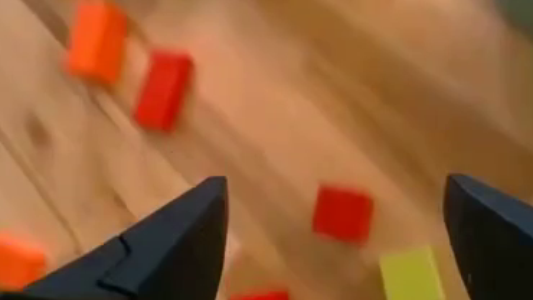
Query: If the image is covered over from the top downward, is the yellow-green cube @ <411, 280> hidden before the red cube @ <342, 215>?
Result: No.
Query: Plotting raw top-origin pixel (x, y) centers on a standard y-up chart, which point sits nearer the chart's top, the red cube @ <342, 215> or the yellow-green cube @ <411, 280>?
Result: The yellow-green cube.
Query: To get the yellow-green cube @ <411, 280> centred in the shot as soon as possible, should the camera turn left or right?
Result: Right.
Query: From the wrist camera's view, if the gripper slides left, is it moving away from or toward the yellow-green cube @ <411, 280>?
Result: Away from.
